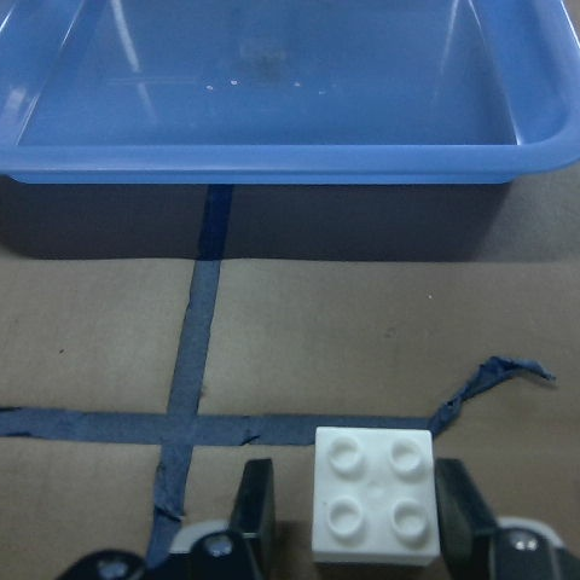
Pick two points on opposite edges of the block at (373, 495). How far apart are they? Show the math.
Real size ≈ 3.1 cm
Edges: (314, 494), (435, 498)
Apparent size = √((435 - 314)² + (498 - 494)²) = 121 px
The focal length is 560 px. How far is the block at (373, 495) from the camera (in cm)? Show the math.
Depth = focal length × real size / apparent size = 560 × 3.1 / 121 = 14.3 cm
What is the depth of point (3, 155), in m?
0.200
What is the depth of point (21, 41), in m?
0.262
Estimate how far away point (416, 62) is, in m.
0.277
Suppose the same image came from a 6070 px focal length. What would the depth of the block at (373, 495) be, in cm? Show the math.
Depth = focal length × real size / apparent size = 6070 × 3.1 / 121 = 155.5 cm
